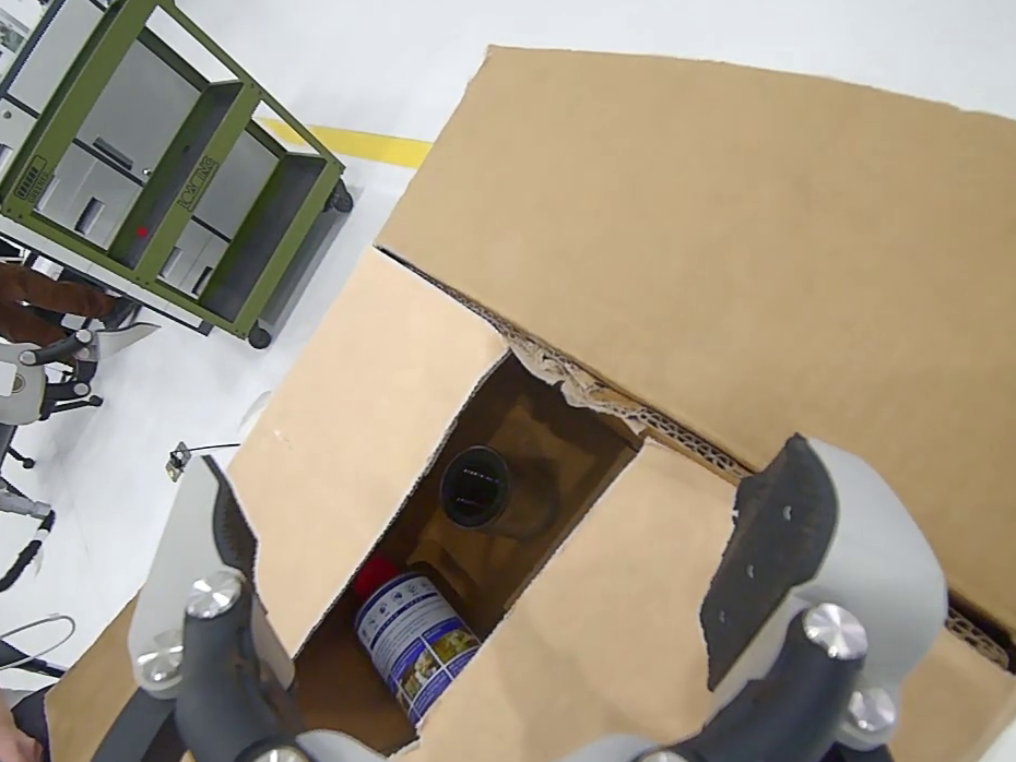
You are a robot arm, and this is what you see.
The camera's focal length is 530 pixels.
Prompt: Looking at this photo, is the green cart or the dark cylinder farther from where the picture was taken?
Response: The green cart.

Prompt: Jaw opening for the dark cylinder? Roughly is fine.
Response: About 2 in.

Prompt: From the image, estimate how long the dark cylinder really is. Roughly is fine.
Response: About 3 in.

